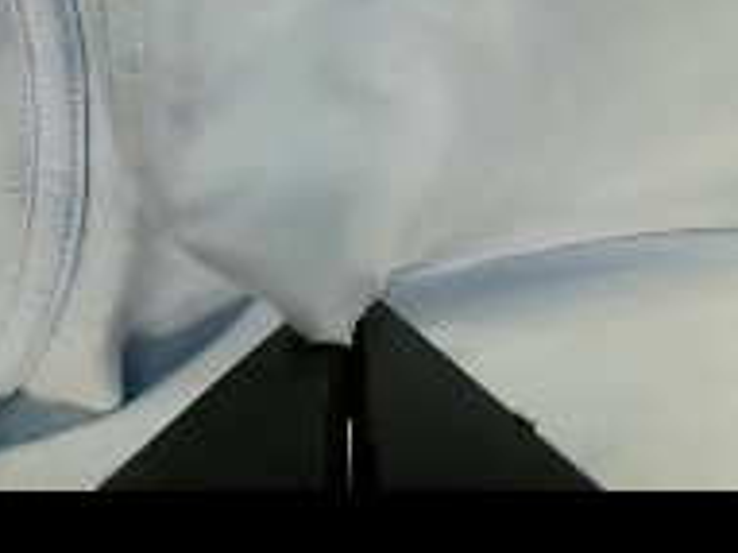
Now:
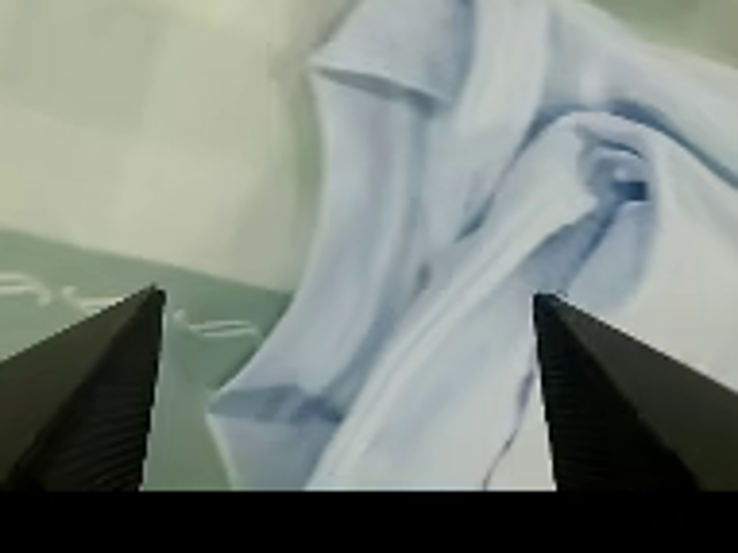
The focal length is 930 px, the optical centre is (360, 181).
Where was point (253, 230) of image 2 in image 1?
out of view
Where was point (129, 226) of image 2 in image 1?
out of view
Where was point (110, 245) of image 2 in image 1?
out of view
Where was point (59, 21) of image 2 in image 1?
out of view
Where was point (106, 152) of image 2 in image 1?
out of view
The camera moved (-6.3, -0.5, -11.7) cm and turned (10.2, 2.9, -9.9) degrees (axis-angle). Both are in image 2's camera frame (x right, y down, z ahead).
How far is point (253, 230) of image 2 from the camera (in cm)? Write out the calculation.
Match in image 1: out of view, so can't triangulate
Depth ≈ 29.4 cm
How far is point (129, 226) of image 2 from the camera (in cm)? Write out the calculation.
Match in image 1: out of view, so can't triangulate
Depth ≈ 28.0 cm
